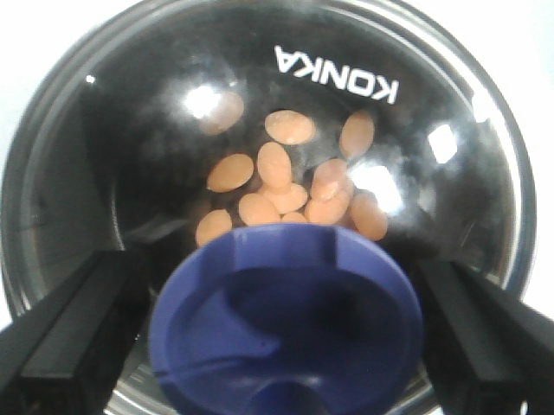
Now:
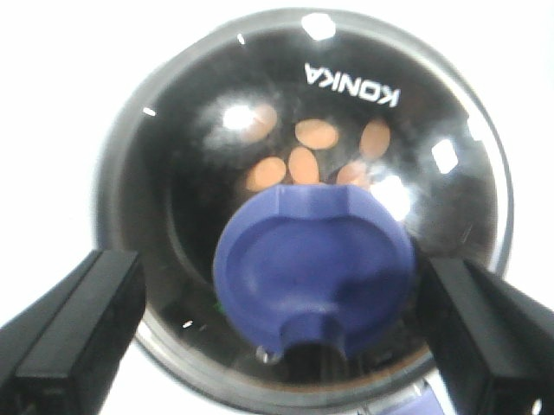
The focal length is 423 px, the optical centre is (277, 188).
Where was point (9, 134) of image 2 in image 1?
out of view
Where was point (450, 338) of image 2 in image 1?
on the gripper
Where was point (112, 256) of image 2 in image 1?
on the gripper
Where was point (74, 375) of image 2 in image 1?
on the gripper
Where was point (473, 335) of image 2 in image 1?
on the gripper
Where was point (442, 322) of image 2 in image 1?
on the gripper
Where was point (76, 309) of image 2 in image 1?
on the gripper
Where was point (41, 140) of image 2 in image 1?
out of view
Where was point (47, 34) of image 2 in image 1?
out of view
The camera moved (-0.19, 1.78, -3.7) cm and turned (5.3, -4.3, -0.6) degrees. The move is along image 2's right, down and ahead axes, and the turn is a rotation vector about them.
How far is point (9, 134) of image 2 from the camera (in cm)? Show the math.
In image 1: out of view, so can't triangulate
Estimated depth ≈ 25.9 cm
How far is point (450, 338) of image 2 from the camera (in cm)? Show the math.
In image 1: it moves with the camera, so can't triangulate
Estimated depth ≈ 8.5 cm
